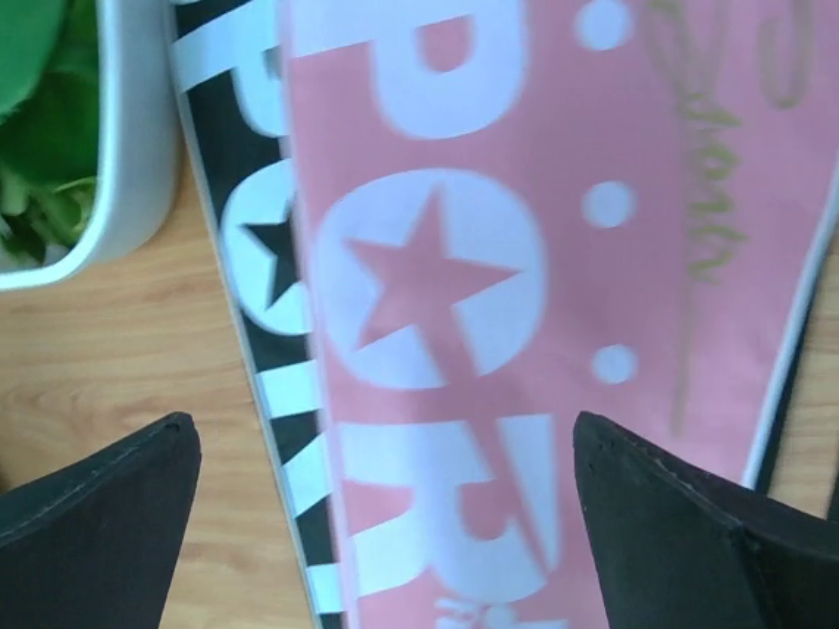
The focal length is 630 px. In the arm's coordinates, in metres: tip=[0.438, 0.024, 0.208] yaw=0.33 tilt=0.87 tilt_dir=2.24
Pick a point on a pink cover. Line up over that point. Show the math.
Pink cover: pixel (572, 157)
Spot straight below the gripper: (486, 370)
Offset right in the image ≈ 0.034 m
Offset up in the image ≈ 0.084 m
Image right, in the arm's axes = (cos(yaw), sin(yaw)) = (cos(0.33), sin(0.33)) = (0.946, 0.324)
Image up, in the arm's axes = (-sin(yaw), cos(yaw)) = (-0.324, 0.946)
Move = offset right * image right + offset up * image up = 0.034 * (0.946, 0.324) + 0.084 * (-0.324, 0.946) = (0.005, 0.090) m
Goal = tip + move = (0.438, 0.024) + (0.005, 0.090) = (0.443, 0.114) m
Length of the move = sqrt(0.005^2 + 0.090^2) = 0.090 m
Lined up to begin with (within 0.02 m)? 0.090 >= 0.02, so no
